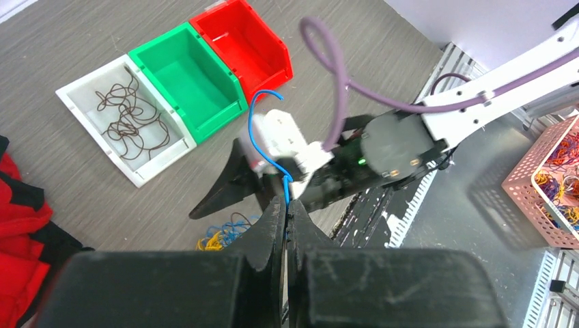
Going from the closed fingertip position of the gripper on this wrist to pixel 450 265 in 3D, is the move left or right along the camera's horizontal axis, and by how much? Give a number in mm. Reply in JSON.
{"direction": "right", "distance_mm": 21}

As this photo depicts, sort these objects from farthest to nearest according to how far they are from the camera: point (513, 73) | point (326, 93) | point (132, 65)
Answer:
1. point (326, 93)
2. point (132, 65)
3. point (513, 73)

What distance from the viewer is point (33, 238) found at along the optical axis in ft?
1.479

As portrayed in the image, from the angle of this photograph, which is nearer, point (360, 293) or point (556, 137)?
point (360, 293)

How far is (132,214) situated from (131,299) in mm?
535

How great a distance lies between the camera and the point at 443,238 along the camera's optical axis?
641 millimetres

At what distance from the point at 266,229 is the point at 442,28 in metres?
0.887

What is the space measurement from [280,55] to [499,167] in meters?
0.608

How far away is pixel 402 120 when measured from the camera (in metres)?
0.259

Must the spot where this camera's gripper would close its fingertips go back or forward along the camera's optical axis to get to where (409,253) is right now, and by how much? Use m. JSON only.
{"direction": "back", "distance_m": 0.115}

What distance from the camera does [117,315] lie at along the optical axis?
0.030m

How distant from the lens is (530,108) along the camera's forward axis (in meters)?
0.804

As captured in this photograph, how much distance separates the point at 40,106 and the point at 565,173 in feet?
3.756

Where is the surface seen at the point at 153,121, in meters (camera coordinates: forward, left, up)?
(0.535, 0.248, 0.081)

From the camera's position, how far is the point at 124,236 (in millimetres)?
488

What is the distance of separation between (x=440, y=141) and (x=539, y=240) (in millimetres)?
644

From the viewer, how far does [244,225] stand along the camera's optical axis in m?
0.541

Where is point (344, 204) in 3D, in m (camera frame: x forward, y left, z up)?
(0.605, -0.113, -0.079)

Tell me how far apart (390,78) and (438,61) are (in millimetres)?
169

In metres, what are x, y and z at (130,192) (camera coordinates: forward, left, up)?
(0.506, 0.274, -0.046)

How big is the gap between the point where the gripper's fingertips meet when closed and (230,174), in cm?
16.4

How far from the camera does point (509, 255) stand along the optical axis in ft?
2.219

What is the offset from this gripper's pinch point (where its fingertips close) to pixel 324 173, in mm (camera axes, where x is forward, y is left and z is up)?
(143, -37, 10)

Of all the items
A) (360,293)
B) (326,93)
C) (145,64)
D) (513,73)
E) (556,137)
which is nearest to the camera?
(360,293)

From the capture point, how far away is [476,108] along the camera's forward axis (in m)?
0.289

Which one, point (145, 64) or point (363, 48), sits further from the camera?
point (363, 48)
